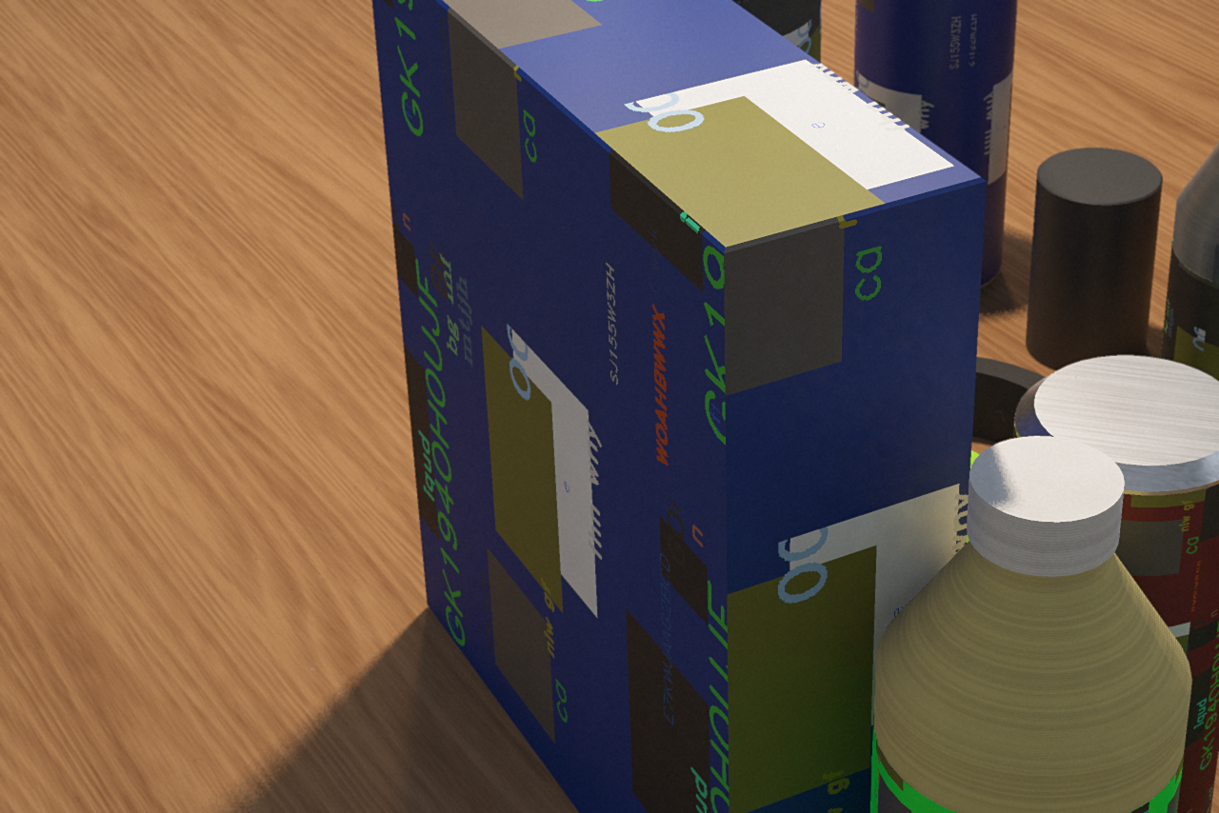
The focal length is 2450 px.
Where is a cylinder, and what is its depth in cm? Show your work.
Position in the image: (1092, 255)
Endpoints: (1032, 255), (1153, 263)
Apparent span = sqrt((1153 - 1032)**2 + (263 - 255)**2) = 121 px
Actual span ~ 3.9 cm
Distance = focal length * actual span / apparent span = 2450 * 3.9 / 121 = 79.0 cm
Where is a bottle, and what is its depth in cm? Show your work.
Position in the image: (1031, 657)
Endpoints: (889, 624), (1166, 624)
Apparent span = 1166 - 889 = 277 px
Actual span ~ 5.6 cm
Distance = focal length * actual span / apparent span = 2450 * 5.6 / 277 = 49.5 cm
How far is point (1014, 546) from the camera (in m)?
0.475
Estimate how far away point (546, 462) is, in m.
0.583
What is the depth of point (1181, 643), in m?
0.544
